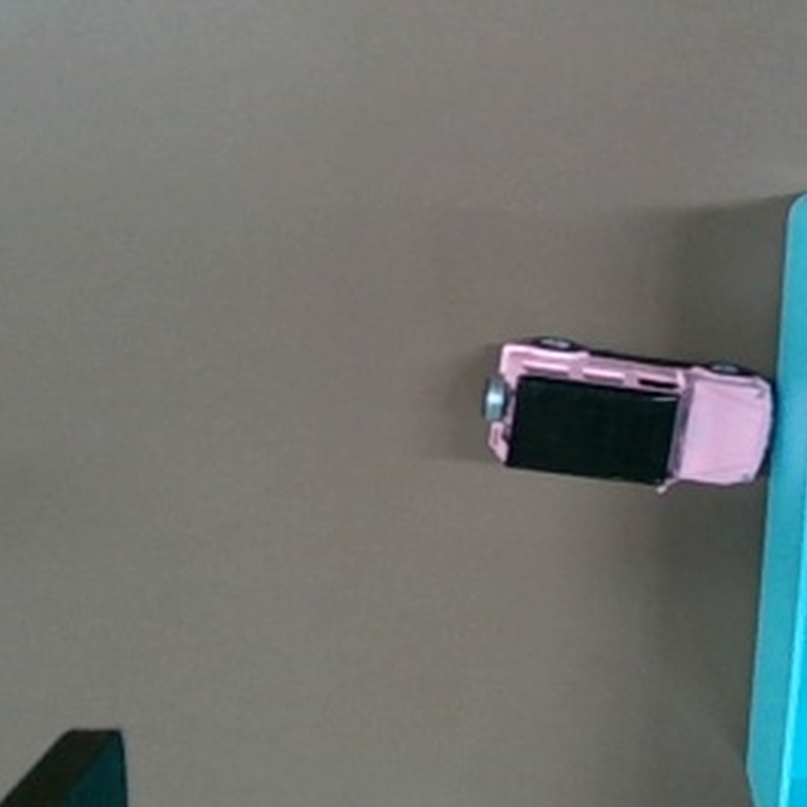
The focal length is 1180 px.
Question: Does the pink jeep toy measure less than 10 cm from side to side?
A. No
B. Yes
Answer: B.

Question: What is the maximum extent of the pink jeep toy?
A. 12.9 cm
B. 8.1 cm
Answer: A.

